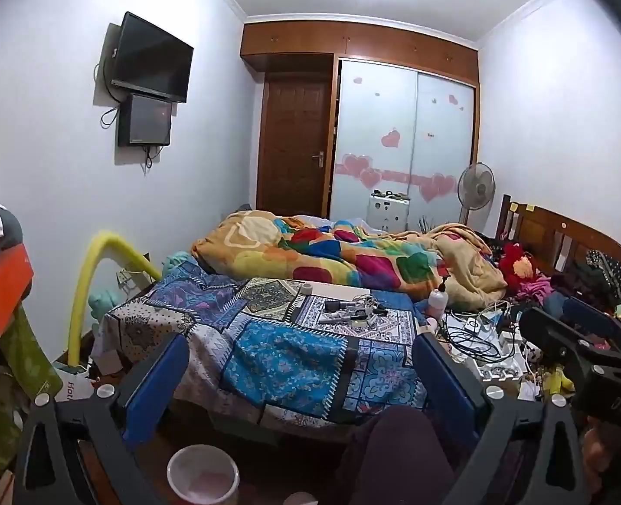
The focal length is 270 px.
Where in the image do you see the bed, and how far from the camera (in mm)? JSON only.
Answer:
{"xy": [291, 361], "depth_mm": 577}

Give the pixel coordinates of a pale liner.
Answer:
[203,485]

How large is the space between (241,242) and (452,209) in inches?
91.29

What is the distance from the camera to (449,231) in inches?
45.25

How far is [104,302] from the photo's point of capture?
33.16 inches

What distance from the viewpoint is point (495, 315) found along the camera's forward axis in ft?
2.96

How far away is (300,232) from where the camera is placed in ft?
4.13

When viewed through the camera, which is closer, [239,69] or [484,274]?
[484,274]

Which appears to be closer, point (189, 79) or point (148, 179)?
point (148, 179)

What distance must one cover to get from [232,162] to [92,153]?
1830 millimetres

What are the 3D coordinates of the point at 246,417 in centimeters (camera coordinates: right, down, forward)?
(-14.8, 38.8, 52.8)

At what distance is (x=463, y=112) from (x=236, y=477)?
3.19 meters

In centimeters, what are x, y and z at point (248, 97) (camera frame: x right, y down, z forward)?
(-71.3, -183.9, 271.7)

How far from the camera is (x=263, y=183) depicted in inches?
128.31

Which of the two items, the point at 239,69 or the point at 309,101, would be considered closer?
the point at 239,69

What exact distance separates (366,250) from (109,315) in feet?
2.96

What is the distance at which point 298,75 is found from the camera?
2.77 metres

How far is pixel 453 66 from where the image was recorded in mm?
1985

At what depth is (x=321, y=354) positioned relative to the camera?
57.8 centimetres
